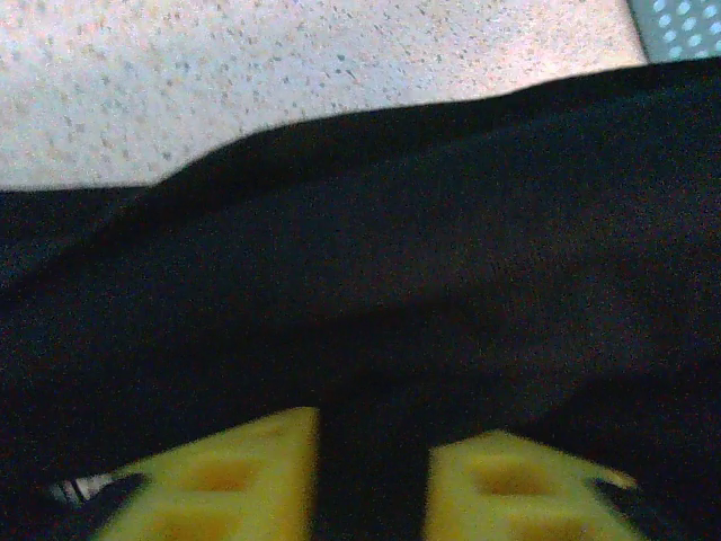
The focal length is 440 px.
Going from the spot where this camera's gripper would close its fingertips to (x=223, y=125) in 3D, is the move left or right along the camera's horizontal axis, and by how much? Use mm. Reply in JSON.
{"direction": "left", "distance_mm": 62}

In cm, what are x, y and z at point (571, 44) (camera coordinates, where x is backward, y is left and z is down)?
(-34.8, -16.9, -18.1)

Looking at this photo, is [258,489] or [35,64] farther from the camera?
[35,64]

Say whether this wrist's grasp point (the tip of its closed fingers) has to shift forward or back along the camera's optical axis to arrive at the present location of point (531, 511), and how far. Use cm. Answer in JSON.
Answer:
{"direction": "back", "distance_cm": 3.5}

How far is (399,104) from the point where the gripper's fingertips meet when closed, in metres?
0.202

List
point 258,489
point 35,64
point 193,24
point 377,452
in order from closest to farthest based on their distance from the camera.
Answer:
point 258,489
point 377,452
point 35,64
point 193,24

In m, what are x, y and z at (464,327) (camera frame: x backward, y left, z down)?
(-0.075, -0.018, 0.010)

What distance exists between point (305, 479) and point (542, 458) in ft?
0.129

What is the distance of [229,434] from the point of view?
0.252 feet

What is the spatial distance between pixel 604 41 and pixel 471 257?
0.408 metres

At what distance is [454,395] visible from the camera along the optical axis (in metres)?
0.077

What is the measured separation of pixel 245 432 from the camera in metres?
0.077

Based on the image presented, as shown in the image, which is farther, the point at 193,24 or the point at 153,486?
the point at 193,24

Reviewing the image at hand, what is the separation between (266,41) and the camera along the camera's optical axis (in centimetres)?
21.5

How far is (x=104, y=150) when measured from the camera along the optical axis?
170mm

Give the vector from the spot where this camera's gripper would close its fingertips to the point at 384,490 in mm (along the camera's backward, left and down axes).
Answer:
(11, -3, 7)

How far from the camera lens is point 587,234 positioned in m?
0.066

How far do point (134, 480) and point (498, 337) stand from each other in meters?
0.061

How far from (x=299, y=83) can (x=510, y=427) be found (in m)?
0.195

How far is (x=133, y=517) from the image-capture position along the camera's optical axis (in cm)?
5.5

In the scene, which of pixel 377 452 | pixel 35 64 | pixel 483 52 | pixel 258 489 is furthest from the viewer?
pixel 483 52

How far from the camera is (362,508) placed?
83 mm

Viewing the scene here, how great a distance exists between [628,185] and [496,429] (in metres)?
0.044

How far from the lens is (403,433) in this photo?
80 mm

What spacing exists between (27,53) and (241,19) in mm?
91

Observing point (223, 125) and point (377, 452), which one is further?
point (223, 125)

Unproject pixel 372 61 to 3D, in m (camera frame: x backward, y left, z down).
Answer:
(-0.244, -0.007, -0.117)
